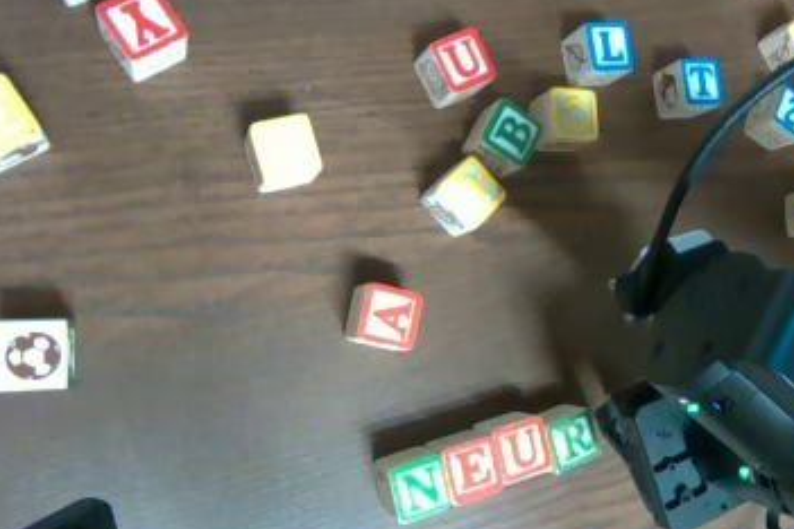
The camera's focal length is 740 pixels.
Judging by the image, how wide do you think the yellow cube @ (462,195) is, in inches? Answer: Close to 1.5 inches.
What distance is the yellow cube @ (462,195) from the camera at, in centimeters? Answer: 39.5 centimeters.
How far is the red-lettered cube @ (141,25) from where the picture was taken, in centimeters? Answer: That's 34.0 centimeters.
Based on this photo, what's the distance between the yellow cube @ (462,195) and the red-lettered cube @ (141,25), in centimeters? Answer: Roughly 17.4 centimeters in a straight line.
